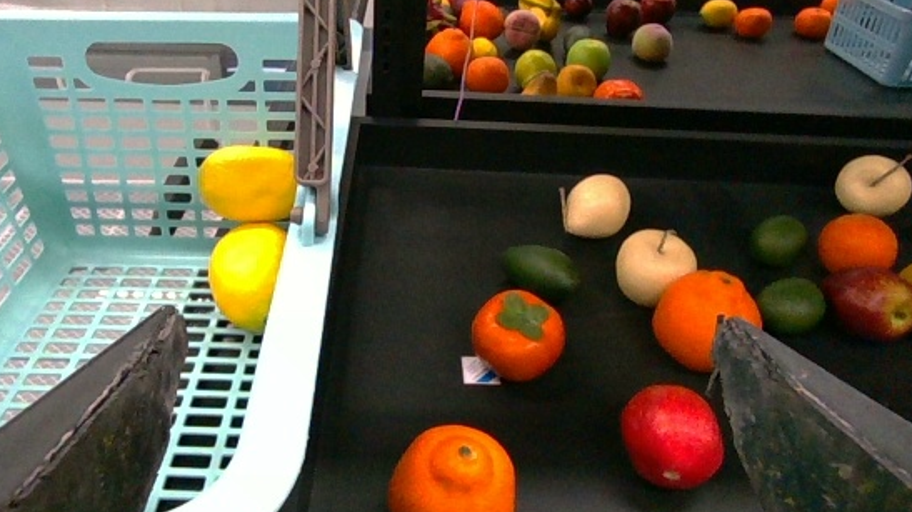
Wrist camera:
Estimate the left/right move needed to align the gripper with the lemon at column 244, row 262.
10.1 centimeters left.
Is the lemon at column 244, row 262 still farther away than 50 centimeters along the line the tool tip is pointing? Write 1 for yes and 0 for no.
0
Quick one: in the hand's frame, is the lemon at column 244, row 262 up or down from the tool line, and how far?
18.0 centimeters down.
